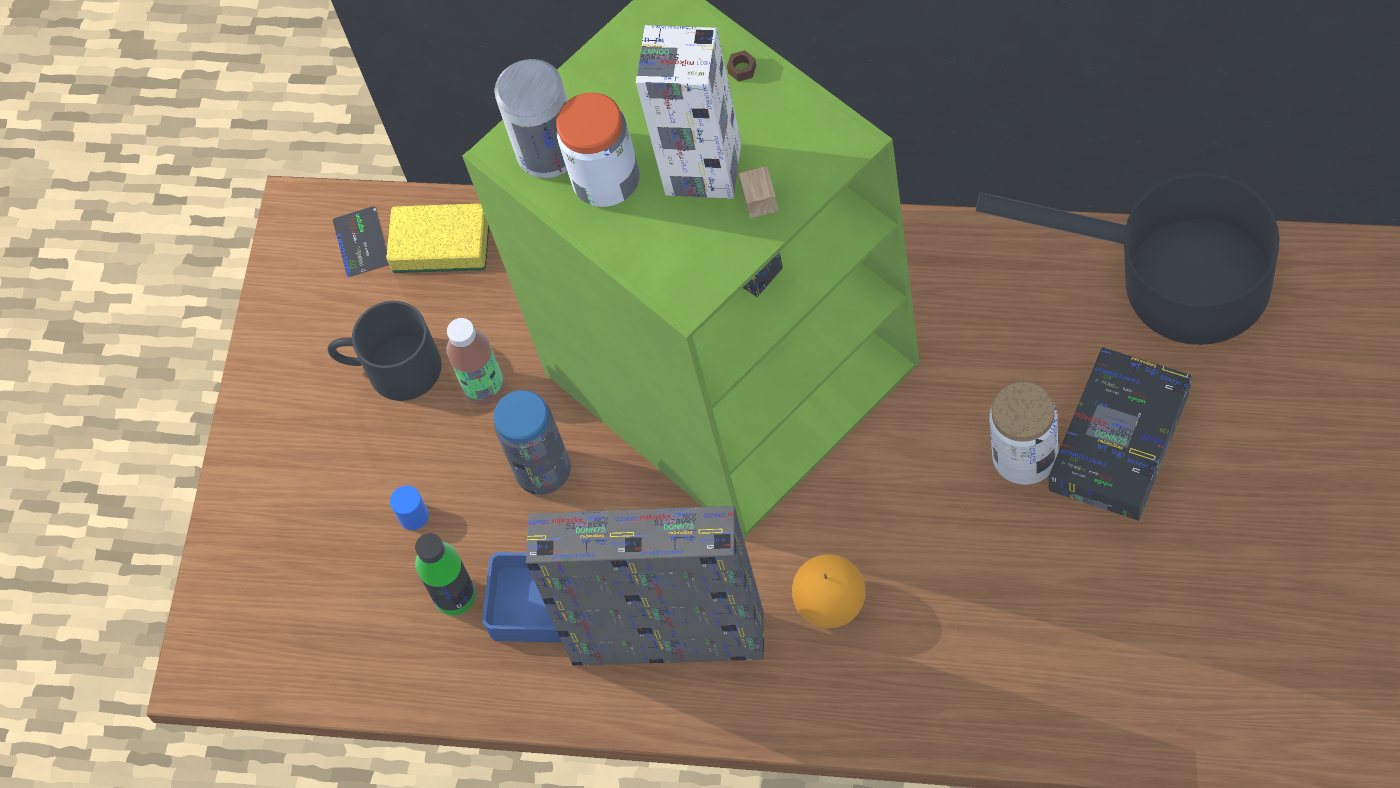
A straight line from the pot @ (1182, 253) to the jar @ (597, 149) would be 0.84 m long.
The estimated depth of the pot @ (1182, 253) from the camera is 3.20 m.
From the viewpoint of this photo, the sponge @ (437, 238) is 3.30 m away.
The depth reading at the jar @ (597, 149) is 2.67 m.
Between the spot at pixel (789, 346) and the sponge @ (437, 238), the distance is 0.51 m.
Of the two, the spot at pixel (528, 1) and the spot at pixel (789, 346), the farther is the spot at pixel (528, 1).
